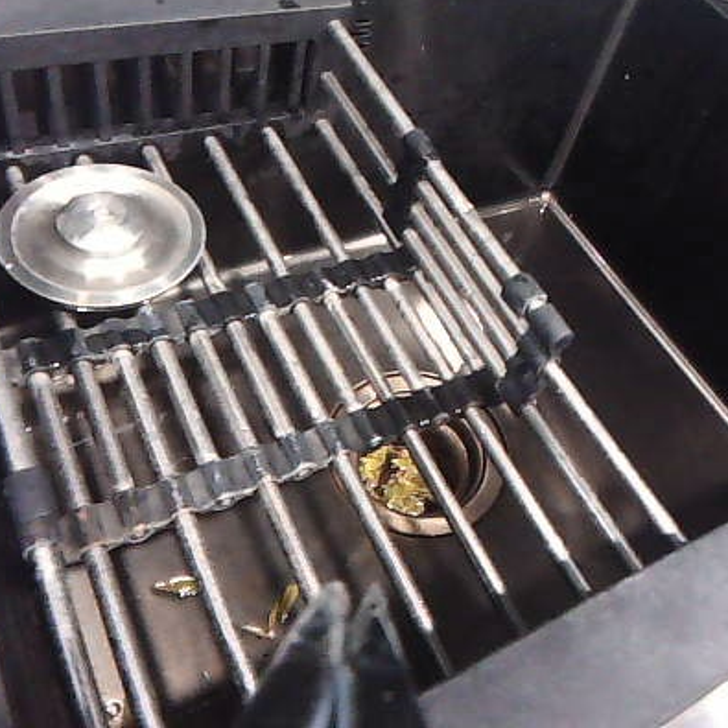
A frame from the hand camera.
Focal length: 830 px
- Is it a move to the right to line the TCP up with the round steel stopper at pixel column 96, row 238?
a: Yes b: No
- b
- how far ahead along the gripper direction is the round steel stopper at pixel column 96, row 238
a: 31.3 inches b: 17.9 inches c: 10.3 inches d: 5.9 inches
- c
- From the wrist camera view, how far is the drain from the fingertips?
a: 16.1 inches b: 28.1 inches
- a
